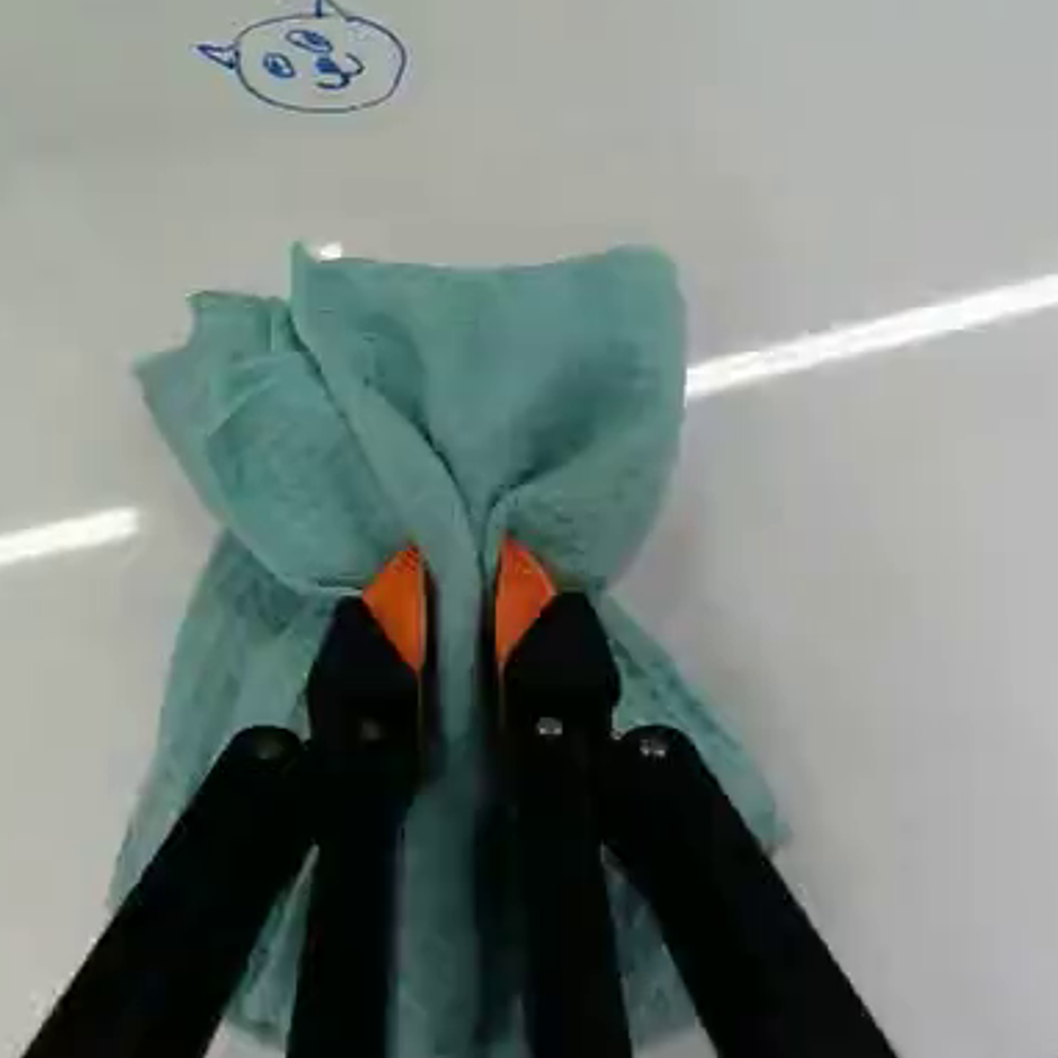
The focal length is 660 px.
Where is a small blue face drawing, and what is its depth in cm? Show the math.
Pixel: (322, 59)
Edges: (249, 91), (389, 31)
Size in the image = √((389 - 249)² + (91 - 31)²) = 152 px
True size ≈ 7.3 cm
Distance from the camera = focal length × true size / size in the image = 660 × 7.3 / 152 = 31.7 cm
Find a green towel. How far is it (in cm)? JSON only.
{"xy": [444, 411], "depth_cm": 17.1}
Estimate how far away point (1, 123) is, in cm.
31.7
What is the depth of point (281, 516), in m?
0.173
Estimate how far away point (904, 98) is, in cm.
27.2
